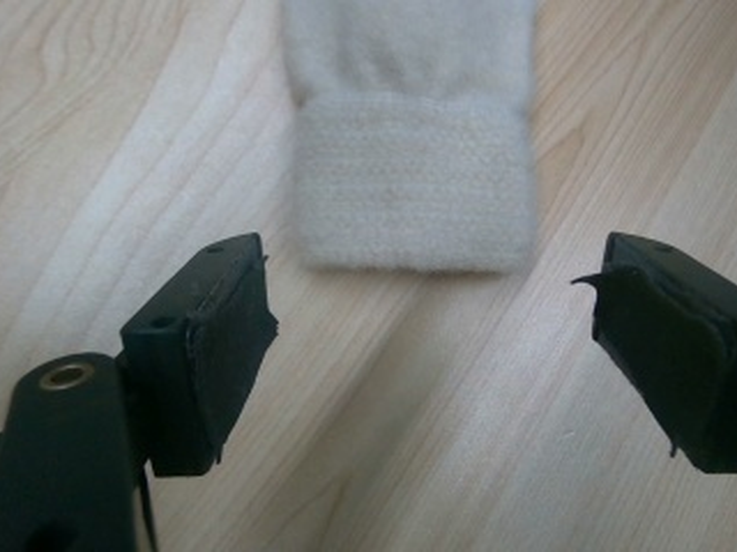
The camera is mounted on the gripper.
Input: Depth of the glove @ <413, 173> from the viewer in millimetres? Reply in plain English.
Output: I'd estimate 150mm.
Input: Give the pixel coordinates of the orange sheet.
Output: I don't see an orange sheet.
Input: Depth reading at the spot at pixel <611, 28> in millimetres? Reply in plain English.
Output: Estimated at 190mm.
